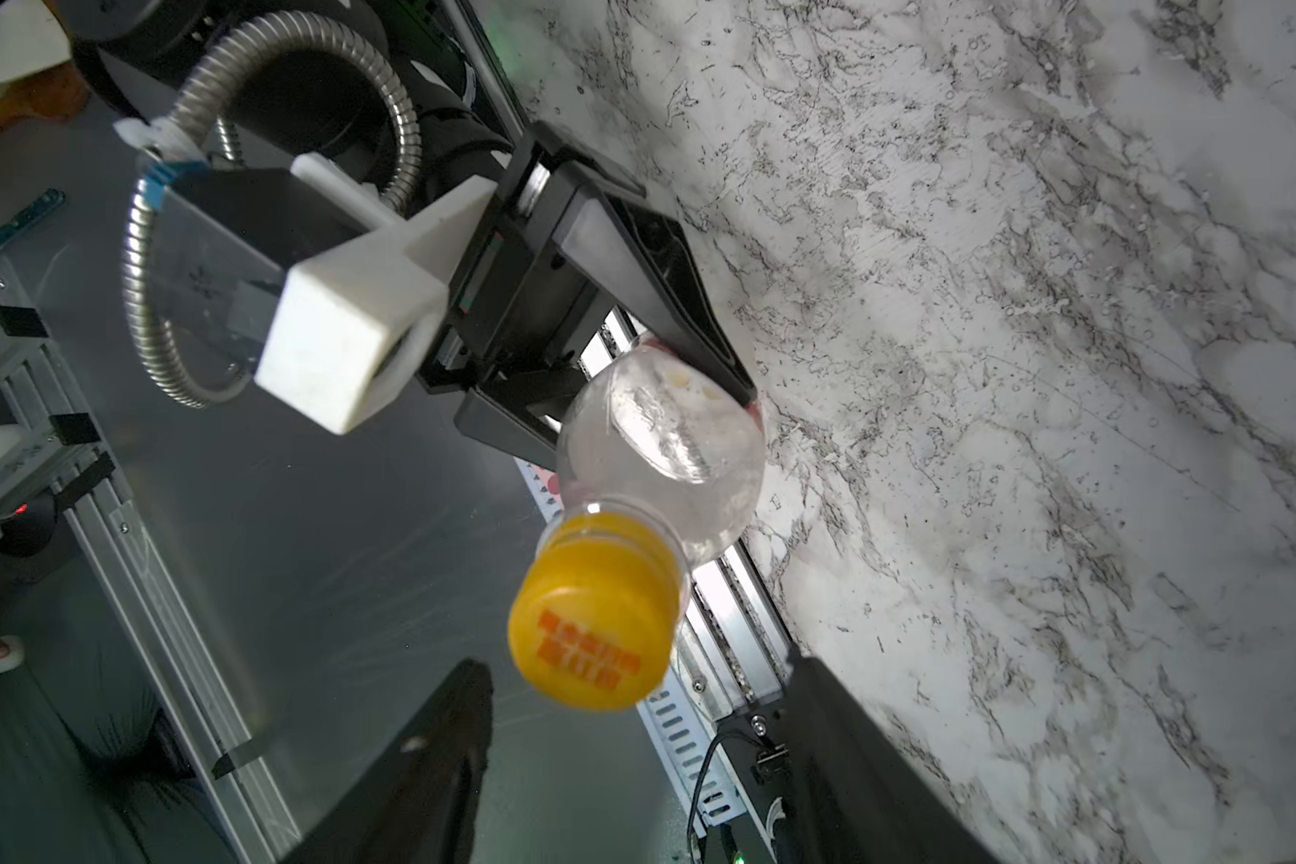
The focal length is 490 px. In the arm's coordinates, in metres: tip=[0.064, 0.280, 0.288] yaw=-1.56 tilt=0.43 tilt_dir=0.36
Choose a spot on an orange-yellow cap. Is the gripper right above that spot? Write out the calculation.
Orange-yellow cap: pixel (594, 614)
Spot straight below the gripper: (649, 693)
Error right in the image ≈ -0.008 m
Error up in the image ≈ 0.019 m
Image right, in the arm's axes = (cos(yaw), sin(yaw)) = (cos(-1.56), sin(-1.56)) = (0.011, -1.000)
Image up, in the arm's axes = (-sin(yaw), cos(yaw)) = (1.000, 0.011)
Move = error right × image right + error up × image up = -0.008 × (0.011, -1.000) + 0.019 × (1.000, 0.011) = (0.019, 0.008) m
Target = tip + move = (0.064, 0.280) + (0.019, 0.008) = (0.083, 0.288) m
Length of the move = √(0.019² + 0.008²) = 0.021 m
Lined up (within 0.02 m)? 0.021 ≥ 0.02, so no
